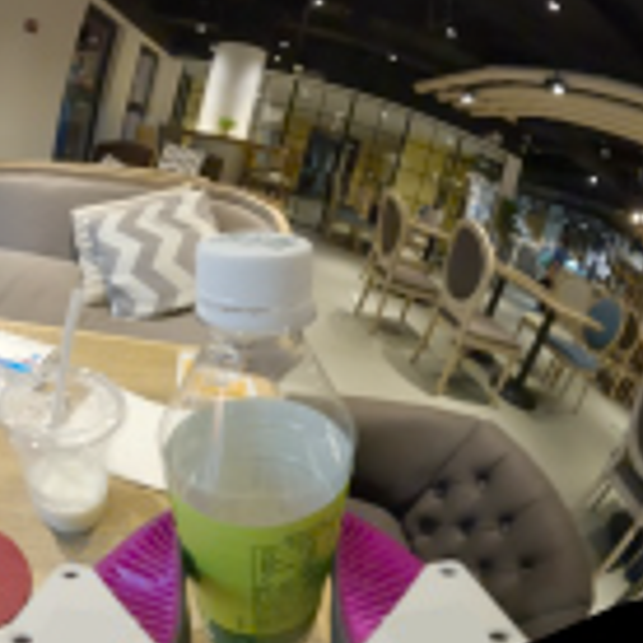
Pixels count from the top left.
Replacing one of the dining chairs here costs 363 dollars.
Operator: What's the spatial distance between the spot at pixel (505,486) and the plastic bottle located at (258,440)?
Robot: ~2ft
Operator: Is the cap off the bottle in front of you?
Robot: No, the white cap is on the bottle.
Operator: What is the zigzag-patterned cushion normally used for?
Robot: It is normally used to make sitting on a sofa more comfortable and to decorate it.
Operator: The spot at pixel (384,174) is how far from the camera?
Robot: ~20ft
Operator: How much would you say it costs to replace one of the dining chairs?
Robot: 363 dollars
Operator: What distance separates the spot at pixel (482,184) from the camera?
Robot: ~21ft
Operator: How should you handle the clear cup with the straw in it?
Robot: Grip it gently and keep it upright so the thin plastic doesn't crush and the contents don't spill.
